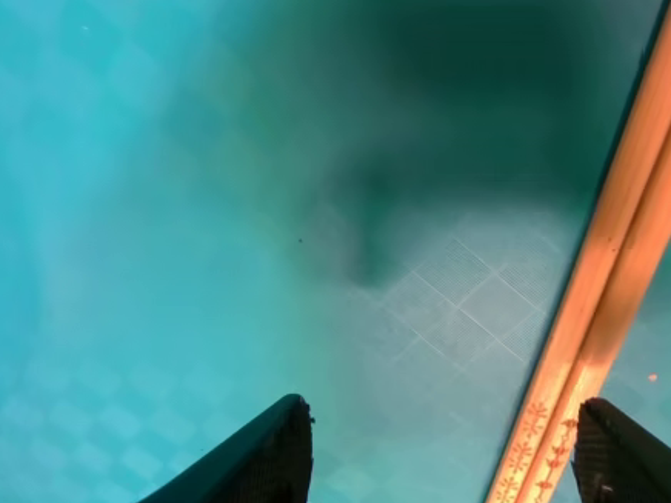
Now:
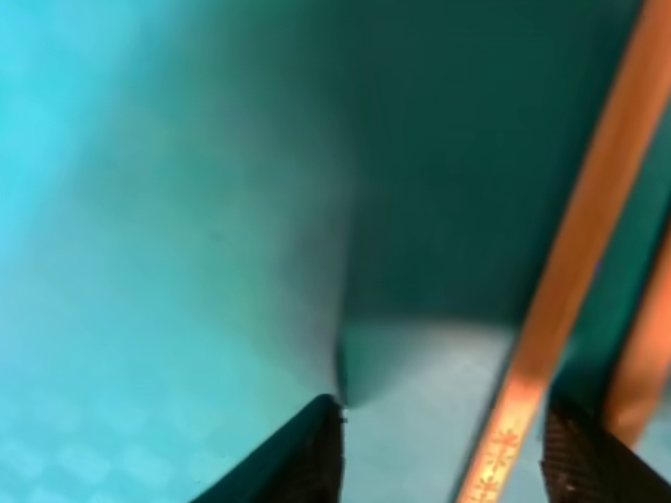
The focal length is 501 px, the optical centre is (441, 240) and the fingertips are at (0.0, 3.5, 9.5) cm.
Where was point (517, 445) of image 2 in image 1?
[547, 417]
